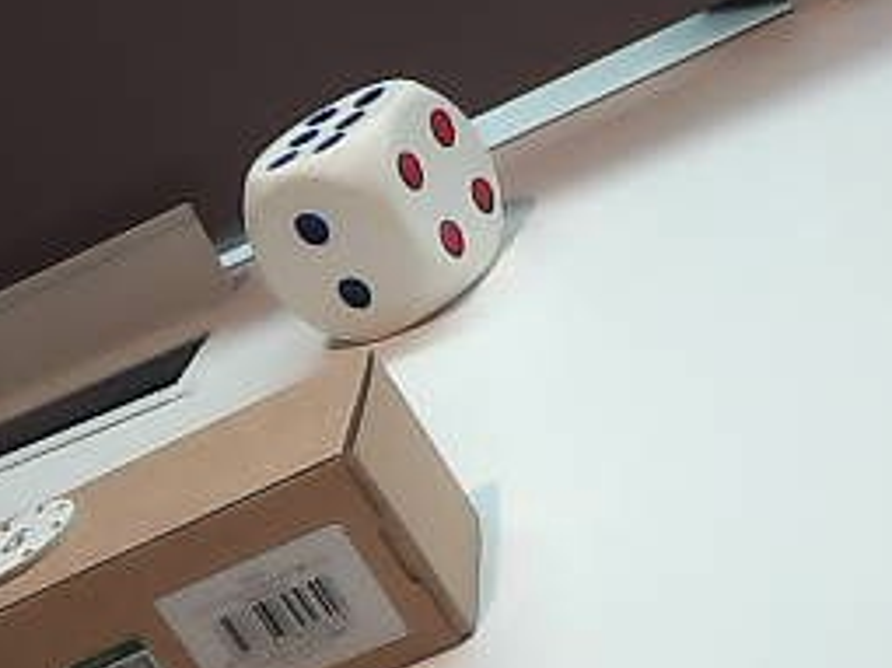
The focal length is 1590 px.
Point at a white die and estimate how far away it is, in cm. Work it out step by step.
Pixel: (372, 215)
Endpoints: (268, 284), (483, 141)
Span in pixels = sqrt((483 - 268)^2 + (284 - 141)^2) = 258 px
Real span ≈ 11.0 cm
Distance = focal length * real span / span in pixels = 1590 * 11.0 / 258 = 67.8 cm
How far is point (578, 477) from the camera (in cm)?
48.6
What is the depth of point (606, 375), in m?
0.53
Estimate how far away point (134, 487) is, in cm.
47.1
